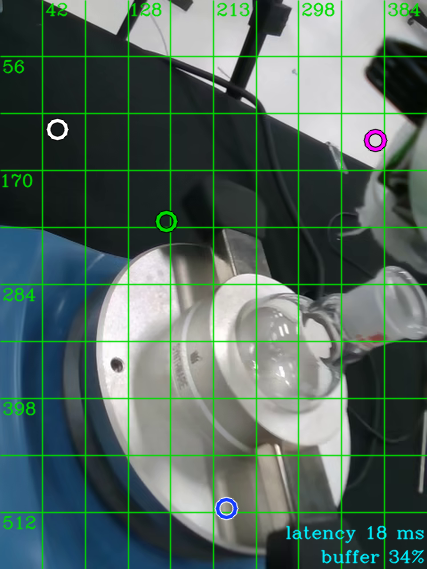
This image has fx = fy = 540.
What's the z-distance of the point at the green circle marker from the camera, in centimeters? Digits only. 41
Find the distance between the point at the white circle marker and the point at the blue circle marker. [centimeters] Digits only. 29
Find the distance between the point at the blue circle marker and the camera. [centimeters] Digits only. 21
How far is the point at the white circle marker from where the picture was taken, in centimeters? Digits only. 38
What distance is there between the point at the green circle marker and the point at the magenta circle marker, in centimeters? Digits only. 253
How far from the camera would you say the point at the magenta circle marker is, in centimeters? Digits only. 270
